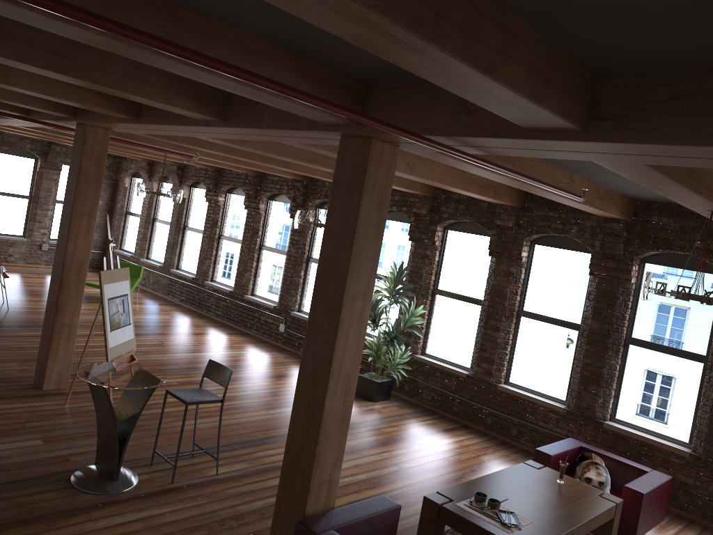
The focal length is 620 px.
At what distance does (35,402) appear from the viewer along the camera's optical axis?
21.9ft

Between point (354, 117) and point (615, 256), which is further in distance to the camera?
point (615, 256)

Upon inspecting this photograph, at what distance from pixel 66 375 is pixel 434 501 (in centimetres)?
475

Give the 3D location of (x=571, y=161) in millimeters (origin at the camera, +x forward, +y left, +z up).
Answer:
(5425, -1889, 683)

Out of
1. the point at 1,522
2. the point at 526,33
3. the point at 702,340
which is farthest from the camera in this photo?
the point at 702,340

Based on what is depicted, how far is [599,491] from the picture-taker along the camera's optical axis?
5.49 meters

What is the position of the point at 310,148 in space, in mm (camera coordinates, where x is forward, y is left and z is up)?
(5720, 429, 837)

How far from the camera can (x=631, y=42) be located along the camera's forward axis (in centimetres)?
237

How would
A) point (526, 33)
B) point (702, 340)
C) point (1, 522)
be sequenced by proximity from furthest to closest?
point (702, 340)
point (1, 522)
point (526, 33)

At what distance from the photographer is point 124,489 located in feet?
16.7

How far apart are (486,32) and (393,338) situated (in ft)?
23.5

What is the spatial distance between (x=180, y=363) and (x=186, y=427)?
8.52ft

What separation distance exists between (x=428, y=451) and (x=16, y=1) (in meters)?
6.41

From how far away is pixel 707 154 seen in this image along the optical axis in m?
2.67

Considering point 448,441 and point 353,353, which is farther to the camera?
point 448,441

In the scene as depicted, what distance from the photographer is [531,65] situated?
7.98 feet

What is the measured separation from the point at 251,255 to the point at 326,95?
30.0 feet

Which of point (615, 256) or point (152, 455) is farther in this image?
point (615, 256)

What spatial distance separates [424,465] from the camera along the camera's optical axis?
6861 millimetres

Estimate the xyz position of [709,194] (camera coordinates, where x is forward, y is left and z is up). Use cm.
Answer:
(447, -256, 33)

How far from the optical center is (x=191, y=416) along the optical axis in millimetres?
7099

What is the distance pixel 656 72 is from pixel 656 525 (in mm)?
5518

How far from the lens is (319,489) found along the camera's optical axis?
13.4 ft
